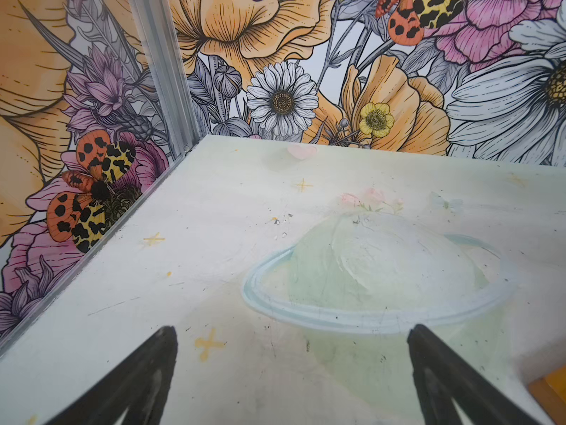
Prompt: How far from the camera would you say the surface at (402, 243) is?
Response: about 0.264 m

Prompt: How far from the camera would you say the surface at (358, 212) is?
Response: about 0.300 m

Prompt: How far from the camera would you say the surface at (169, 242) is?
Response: about 0.272 m

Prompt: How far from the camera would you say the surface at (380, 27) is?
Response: about 0.328 m

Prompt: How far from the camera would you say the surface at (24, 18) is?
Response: about 0.228 m

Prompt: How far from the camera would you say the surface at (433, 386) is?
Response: about 0.083 m

